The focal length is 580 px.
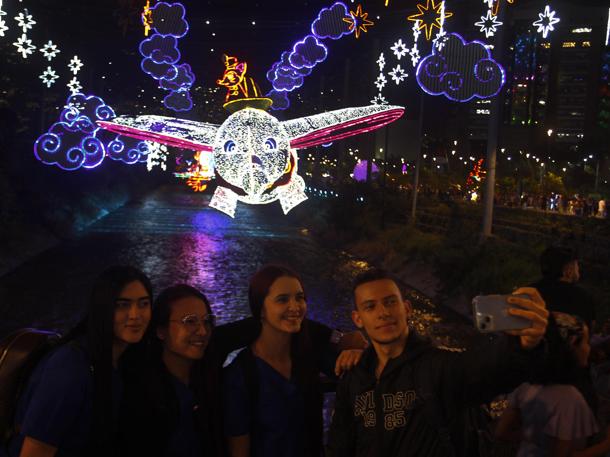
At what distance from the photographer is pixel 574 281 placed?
12.2 ft

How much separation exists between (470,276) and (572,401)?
10476mm

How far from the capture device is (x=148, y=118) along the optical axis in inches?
252

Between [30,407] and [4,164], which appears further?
[4,164]

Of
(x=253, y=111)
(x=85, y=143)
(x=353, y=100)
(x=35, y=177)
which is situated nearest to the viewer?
(x=253, y=111)

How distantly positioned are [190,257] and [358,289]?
649 inches

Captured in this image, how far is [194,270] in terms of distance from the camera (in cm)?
1621

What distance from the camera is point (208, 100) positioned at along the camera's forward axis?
20441 millimetres

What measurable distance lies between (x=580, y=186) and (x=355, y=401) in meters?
74.8

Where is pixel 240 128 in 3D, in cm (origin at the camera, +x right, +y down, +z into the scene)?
(-64, -100, 580)

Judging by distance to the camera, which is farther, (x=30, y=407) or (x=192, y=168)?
(x=192, y=168)

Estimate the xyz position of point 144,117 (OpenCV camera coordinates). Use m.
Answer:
(-1.79, -1.24, 6.44)

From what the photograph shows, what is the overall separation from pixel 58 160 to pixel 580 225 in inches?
553

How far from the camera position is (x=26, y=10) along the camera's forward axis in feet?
28.7

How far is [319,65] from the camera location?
70.7ft

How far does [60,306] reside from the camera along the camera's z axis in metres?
12.1

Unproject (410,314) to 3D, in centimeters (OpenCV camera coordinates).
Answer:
(44, 36, 245)

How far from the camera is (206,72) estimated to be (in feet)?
40.3

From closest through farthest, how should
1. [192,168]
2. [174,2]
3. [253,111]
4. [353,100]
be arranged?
[253,111] < [174,2] < [192,168] < [353,100]

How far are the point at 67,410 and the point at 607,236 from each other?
49.3ft

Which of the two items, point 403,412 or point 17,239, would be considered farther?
point 17,239

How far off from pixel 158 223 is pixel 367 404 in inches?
1075

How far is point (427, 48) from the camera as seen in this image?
933cm
